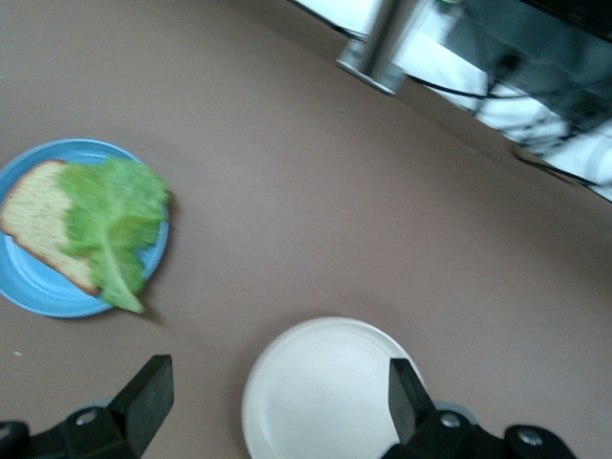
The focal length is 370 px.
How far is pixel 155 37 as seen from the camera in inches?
18.50

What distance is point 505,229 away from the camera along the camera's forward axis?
1.539 feet

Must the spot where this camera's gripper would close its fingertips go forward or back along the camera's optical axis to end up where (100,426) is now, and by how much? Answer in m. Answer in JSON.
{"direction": "back", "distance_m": 0.062}

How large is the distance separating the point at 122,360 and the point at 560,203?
1.874 feet

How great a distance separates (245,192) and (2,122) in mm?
299

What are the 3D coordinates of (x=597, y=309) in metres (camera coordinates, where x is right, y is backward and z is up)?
(0.364, -0.463, -0.098)

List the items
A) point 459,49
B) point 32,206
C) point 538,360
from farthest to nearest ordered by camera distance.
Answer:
point 459,49
point 538,360
point 32,206

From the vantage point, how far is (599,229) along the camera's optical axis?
18.91 inches

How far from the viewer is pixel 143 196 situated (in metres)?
0.40

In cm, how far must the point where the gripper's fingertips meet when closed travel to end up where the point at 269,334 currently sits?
26.8

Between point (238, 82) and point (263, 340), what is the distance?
32.0 cm

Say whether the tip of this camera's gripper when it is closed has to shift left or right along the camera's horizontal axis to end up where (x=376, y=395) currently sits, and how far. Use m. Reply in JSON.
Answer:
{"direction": "right", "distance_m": 0.088}

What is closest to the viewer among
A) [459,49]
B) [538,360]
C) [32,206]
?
[32,206]

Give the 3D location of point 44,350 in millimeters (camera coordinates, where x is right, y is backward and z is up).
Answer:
(-290, -402, -131)

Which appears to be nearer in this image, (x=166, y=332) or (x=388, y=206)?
(x=166, y=332)

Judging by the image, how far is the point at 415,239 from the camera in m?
0.46

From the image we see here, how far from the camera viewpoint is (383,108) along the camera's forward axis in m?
0.48

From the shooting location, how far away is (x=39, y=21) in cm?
46.0

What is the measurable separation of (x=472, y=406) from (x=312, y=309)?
0.22 meters

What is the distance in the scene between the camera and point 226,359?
0.41 metres

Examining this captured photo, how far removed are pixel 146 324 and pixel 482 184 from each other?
1.455ft

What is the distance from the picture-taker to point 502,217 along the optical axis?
18.55 inches

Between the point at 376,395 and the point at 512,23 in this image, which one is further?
the point at 512,23

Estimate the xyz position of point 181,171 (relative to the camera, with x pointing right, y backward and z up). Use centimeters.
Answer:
(-15.4, -44.6, 7.2)

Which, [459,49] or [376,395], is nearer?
[376,395]

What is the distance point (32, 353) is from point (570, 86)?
0.71 metres

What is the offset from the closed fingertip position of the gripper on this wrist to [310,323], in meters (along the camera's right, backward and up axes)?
(0.013, -0.239, -0.041)
